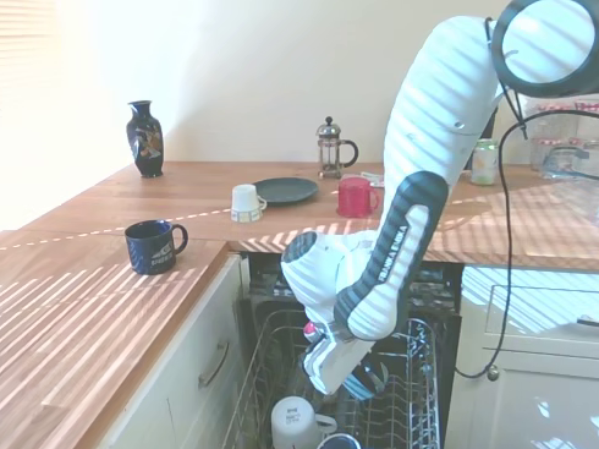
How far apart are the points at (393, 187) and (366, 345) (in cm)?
34.8
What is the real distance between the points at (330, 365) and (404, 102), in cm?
43.6
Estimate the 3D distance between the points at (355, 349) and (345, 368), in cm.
3.6
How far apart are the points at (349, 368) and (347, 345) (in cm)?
4.1
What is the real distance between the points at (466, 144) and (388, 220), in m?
0.126
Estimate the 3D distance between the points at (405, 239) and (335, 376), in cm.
31.7
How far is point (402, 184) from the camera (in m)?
0.573
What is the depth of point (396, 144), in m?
0.588
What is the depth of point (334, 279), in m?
0.733
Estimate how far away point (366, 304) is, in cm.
62.7
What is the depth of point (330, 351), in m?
0.784
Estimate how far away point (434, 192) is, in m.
0.561
